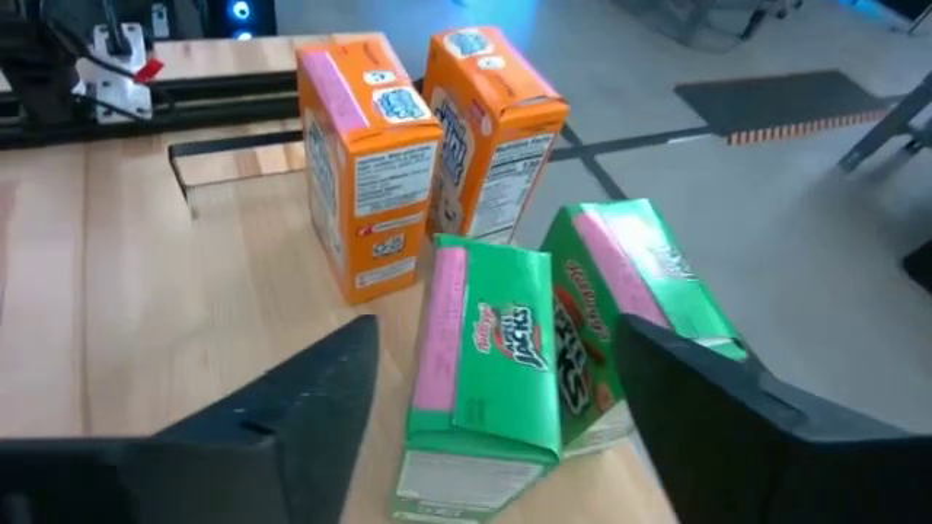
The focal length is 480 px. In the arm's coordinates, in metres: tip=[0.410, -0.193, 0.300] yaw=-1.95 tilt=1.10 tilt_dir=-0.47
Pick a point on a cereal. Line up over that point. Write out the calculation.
Cereal: pixel (488, 370)
Where the gripper would land: (486, 392)
Gap right in the picture ≈ 0.001 m
Gap up in the picture ≈ 0.007 m
Picture right, in the arm's axes = (cos(yaw), sin(yaw)) = (cos(-1.95), sin(-1.95)) = (-0.370, -0.929)
Picture up, in the arm's axes = (-sin(yaw), cos(yaw)) = (0.929, -0.370)
Move = gap right · picture right + gap up · picture up = 0.001 · (-0.370, -0.929) + 0.007 · (0.929, -0.370) = (0.006, -0.004) m
Target = tip + move = (0.410, -0.193) + (0.006, -0.004) = (0.416, -0.197) m
Distance to move = √(0.006² + (-0.004)²) = 0.007 m
Lined up before moving (within 0.02 m)? 0.007 < 0.02, so yes
